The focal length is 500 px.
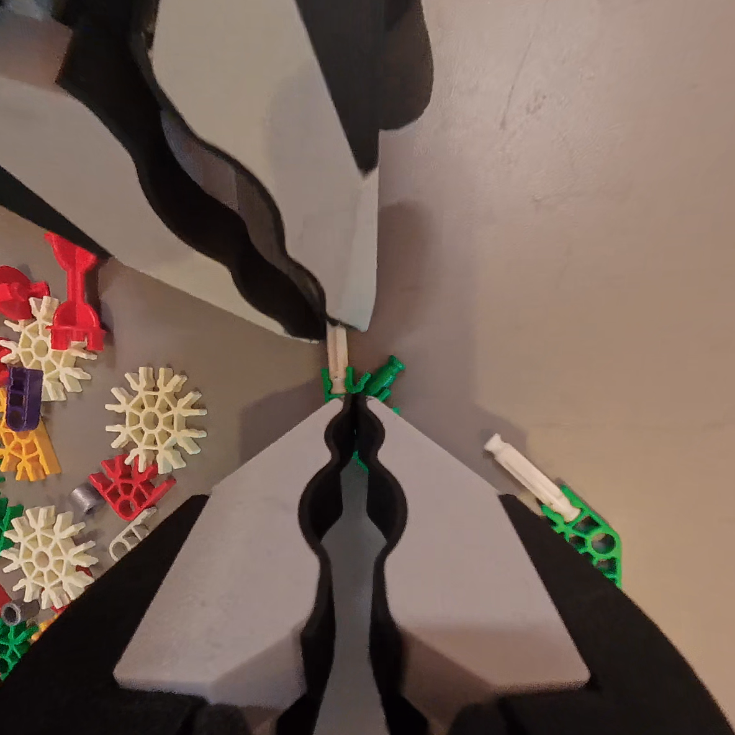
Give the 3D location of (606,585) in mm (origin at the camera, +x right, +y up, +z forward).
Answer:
(37, -35, 74)

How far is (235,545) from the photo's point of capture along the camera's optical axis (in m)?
0.08

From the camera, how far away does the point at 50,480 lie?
7.31 inches

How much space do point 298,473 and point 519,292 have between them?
0.09 metres

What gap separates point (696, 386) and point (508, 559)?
9.9cm

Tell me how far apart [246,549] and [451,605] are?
0.03 meters

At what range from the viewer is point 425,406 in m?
0.16

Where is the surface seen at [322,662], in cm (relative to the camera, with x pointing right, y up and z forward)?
(-0.7, -4.5, 6.8)

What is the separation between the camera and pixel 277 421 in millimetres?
169

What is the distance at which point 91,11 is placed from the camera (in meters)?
0.10

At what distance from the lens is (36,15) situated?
0.300 feet

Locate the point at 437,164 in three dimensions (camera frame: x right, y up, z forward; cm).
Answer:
(2.0, 5.8, 16.6)

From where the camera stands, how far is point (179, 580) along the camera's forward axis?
0.07 metres

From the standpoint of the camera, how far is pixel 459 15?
6.61 inches

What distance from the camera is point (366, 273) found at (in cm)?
13.3
